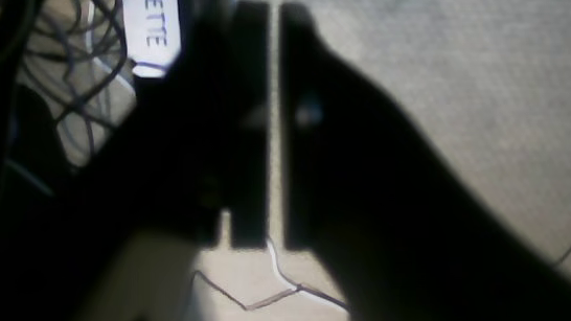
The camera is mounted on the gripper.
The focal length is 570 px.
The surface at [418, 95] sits 73.3 centimeters from the camera.
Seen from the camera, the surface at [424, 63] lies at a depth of 70.3 centimeters.
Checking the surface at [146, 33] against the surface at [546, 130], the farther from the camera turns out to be the surface at [546, 130].
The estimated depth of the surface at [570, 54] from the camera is 69.3 centimeters.
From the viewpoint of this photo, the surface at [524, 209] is 84.8 centimeters away.
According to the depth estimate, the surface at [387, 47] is 69.1 centimeters from the camera.
